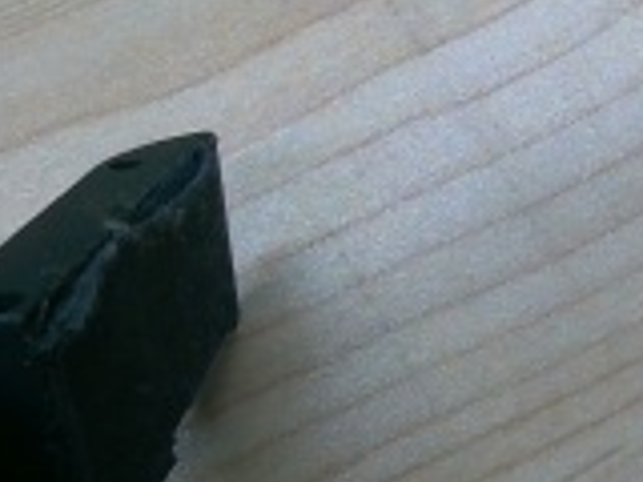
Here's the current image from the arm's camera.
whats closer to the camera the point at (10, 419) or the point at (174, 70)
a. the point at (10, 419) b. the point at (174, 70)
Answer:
a
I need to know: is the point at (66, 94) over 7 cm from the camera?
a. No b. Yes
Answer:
b
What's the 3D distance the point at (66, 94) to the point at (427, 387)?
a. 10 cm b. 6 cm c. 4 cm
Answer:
b
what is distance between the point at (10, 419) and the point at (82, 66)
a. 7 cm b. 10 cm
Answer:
a
